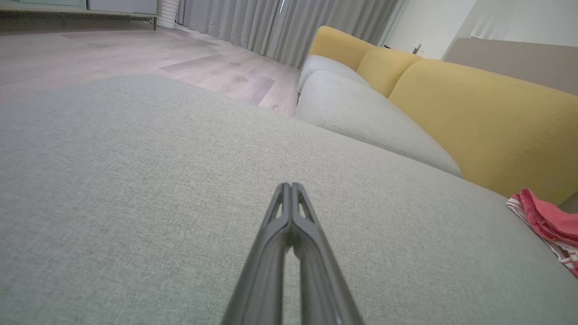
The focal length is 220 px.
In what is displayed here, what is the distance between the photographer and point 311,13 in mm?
3100

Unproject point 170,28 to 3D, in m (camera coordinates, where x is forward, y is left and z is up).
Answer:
(2.723, 1.500, 1.819)

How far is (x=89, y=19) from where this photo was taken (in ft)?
6.29

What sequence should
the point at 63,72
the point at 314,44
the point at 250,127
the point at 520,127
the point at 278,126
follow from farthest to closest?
the point at 314,44
the point at 63,72
the point at 520,127
the point at 278,126
the point at 250,127

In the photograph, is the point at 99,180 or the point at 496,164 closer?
the point at 99,180

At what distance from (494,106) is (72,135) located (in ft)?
3.61

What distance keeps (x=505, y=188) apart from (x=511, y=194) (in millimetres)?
31

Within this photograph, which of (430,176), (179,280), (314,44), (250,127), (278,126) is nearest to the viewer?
(179,280)

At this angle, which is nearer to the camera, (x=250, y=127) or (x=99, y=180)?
(x=99, y=180)

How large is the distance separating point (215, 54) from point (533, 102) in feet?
8.40

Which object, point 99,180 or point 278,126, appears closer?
point 99,180

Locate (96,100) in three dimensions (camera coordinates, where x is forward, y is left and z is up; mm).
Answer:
(284, 255, 95)

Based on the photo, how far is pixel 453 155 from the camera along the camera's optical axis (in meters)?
0.84

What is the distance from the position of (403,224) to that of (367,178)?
82 mm

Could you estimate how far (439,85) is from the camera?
3.572ft

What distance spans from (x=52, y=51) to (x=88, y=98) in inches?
60.95

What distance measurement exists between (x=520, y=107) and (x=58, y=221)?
3.492 feet

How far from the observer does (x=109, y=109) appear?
273 mm

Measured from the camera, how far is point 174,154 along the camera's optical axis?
238 mm

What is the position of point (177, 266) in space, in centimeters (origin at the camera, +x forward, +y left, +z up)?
(15.4, 7.9, -6.7)

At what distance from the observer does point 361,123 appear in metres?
0.70

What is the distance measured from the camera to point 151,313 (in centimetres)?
13.0

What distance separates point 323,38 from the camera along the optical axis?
8.294 feet
